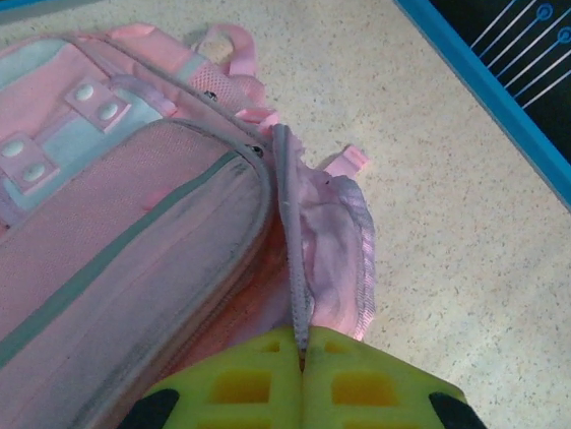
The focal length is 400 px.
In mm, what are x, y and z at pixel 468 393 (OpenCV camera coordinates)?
(167, 163, 356)

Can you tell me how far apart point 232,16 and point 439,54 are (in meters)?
0.276

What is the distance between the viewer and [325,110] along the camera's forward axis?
1.415 ft

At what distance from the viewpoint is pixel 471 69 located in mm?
521

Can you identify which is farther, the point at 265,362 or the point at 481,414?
the point at 481,414

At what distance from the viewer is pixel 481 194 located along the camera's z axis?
0.441 meters

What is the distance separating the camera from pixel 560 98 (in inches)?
18.84

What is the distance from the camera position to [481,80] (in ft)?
1.697

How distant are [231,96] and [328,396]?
0.326m

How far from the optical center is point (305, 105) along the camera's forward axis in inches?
16.81

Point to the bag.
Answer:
(124, 244)

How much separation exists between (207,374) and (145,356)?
0.115m

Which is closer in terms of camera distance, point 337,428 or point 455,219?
point 337,428

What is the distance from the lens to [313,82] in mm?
442

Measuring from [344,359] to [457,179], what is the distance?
416mm

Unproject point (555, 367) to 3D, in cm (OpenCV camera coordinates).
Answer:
(26.8, 15.2, 38.6)

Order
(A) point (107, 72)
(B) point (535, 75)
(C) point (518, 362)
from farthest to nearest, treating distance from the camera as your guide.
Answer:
(B) point (535, 75), (C) point (518, 362), (A) point (107, 72)

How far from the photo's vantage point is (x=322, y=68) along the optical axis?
0.452m
